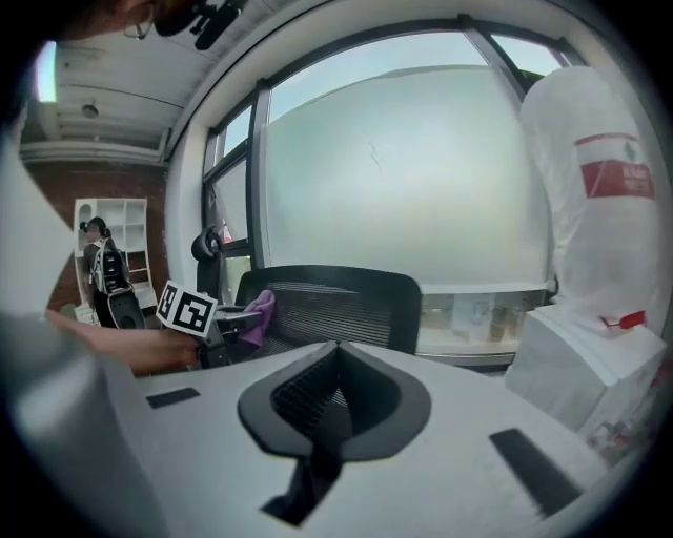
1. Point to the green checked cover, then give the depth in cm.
No green checked cover in view
